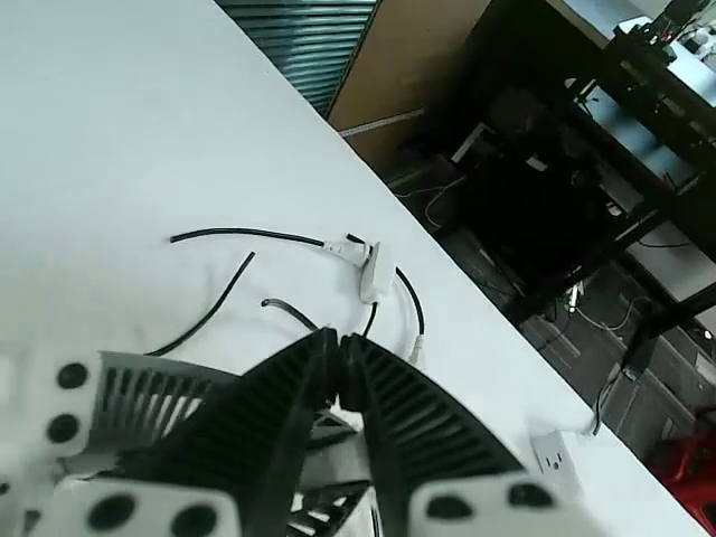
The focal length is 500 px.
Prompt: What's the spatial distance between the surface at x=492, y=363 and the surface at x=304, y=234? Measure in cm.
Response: 21

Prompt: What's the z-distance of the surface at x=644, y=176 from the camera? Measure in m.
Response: 1.13

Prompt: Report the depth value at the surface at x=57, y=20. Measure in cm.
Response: 47

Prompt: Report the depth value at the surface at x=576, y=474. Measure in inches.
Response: 15

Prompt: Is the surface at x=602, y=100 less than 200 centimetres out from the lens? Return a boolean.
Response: true

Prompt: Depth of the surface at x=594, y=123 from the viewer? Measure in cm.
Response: 114

